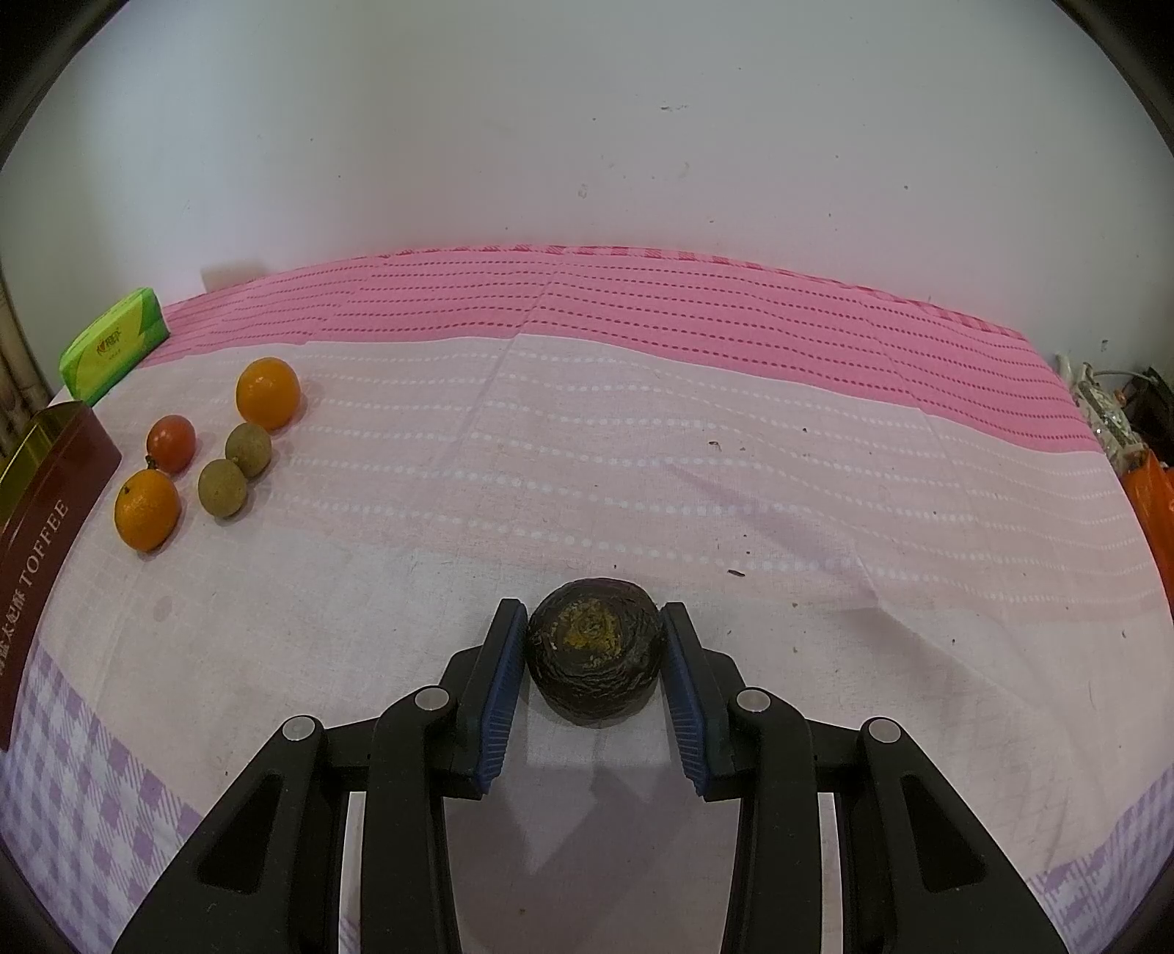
Query: A point one quarter of the way from the dark avocado toward the brown-green fruit at (x=250, y=448) lies on which side of the dark avocado, left or right?
Result: left
Query: To keep a tool well away from the brown-green fruit at (x=250, y=448), on which side of the dark avocado should it wait, right or left in the image?
Result: right
